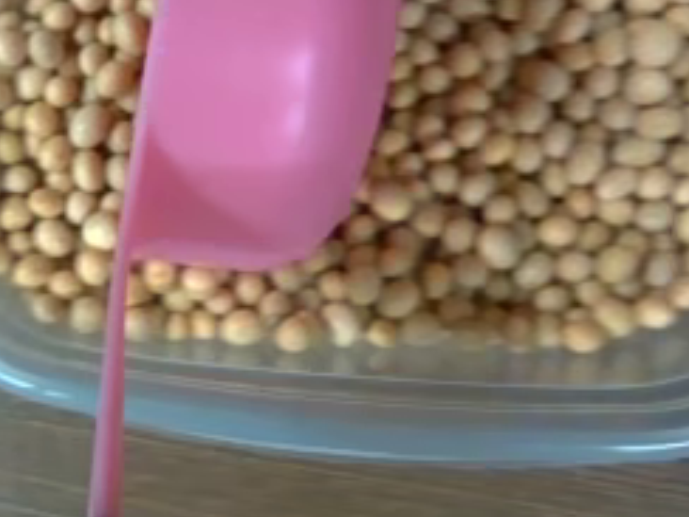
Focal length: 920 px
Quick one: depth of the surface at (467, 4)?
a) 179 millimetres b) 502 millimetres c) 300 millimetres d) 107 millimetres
a
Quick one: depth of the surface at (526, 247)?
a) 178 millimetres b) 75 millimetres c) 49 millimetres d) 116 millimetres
a
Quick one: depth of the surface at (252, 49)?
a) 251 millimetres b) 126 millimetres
b
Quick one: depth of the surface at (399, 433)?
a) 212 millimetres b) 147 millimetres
b
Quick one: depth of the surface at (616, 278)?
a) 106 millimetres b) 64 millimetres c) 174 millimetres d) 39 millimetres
c
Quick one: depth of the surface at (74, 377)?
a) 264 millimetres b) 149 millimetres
b
